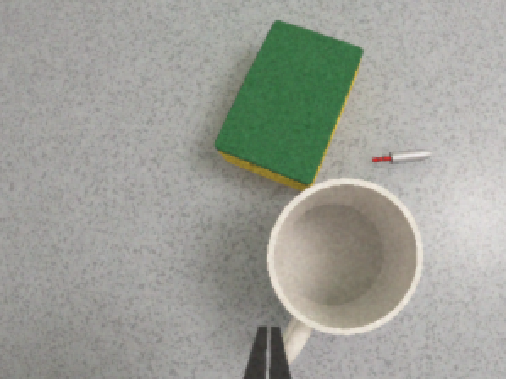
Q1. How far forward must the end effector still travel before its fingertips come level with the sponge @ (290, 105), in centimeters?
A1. 15.1 centimeters

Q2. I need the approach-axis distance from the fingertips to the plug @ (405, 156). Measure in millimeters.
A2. 160 millimeters

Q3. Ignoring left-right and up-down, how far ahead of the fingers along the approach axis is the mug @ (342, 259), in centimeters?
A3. 12.9 centimeters

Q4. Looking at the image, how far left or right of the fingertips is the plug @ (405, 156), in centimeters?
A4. 9.5 centimeters to the right

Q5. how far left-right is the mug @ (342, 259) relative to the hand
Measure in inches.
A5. 1.9 inches to the right

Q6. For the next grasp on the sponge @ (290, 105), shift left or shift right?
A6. right

